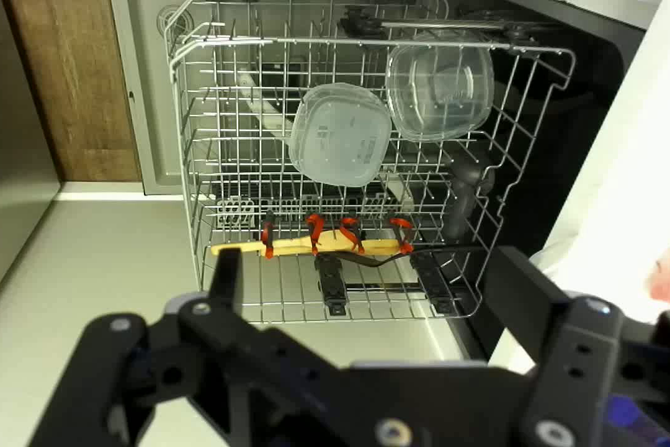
The breadth of the bowl at <342, 136> is about 15.7 cm.
As far as I can tell, the bowl at <342, 136> is 72.0 cm from the camera.
From the lens, the yellow strip at <333, 240> is about 92.2 cm away.
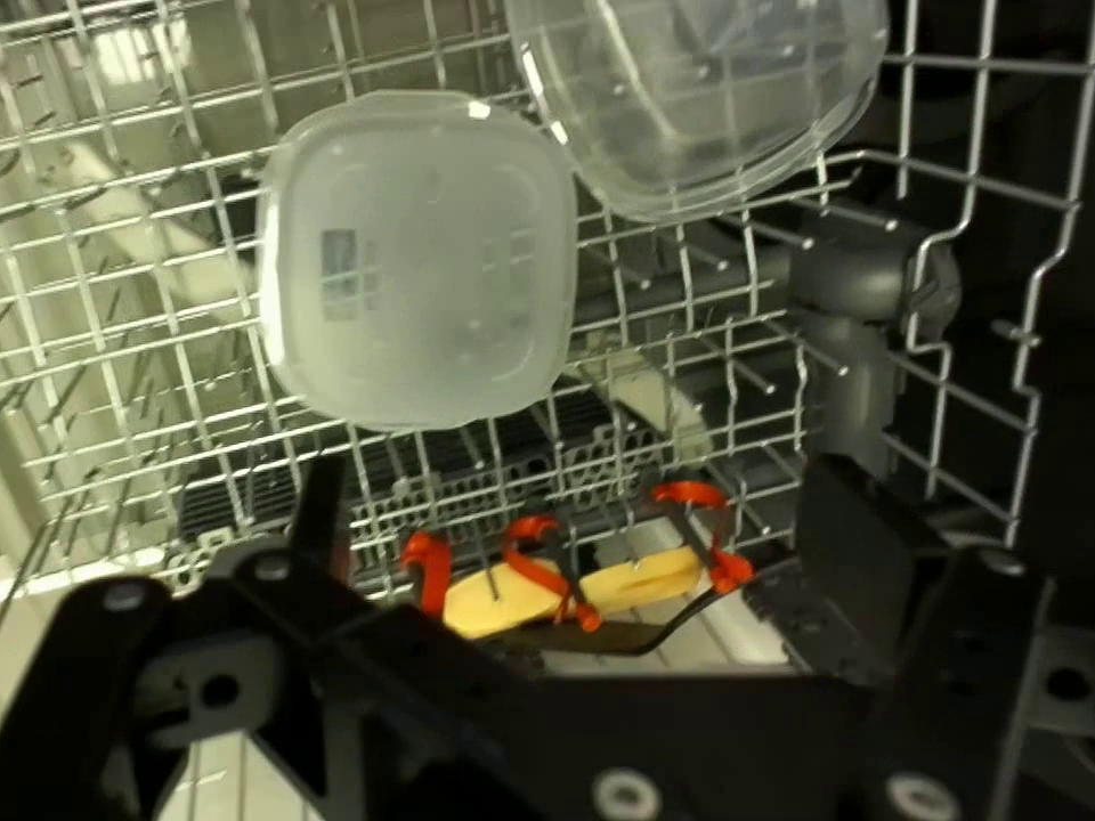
As far as I can tell, the yellow stick at <641, 579> is 57.2 cm from the camera.
From the lens, the bowl at <420, 267> is about 38.3 cm away.
